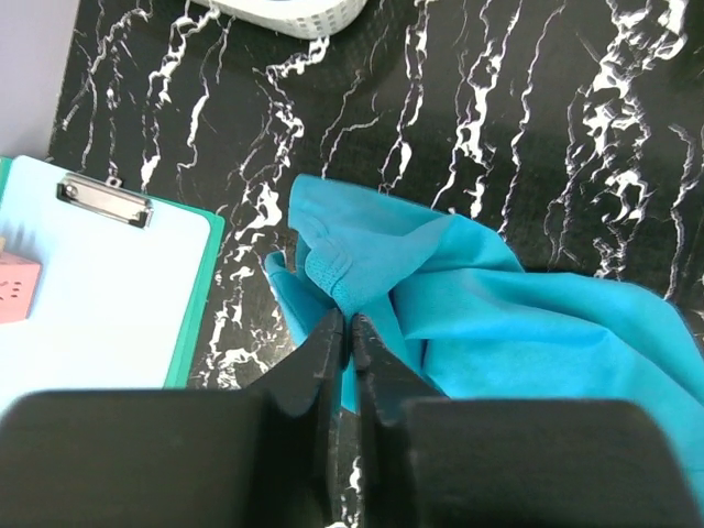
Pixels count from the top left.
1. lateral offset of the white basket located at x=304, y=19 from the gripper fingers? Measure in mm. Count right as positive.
-37
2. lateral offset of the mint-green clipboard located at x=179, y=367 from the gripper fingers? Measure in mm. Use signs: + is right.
-164
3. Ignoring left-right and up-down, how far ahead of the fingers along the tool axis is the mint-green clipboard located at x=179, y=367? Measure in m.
0.11
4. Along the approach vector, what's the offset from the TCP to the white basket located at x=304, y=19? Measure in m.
0.27
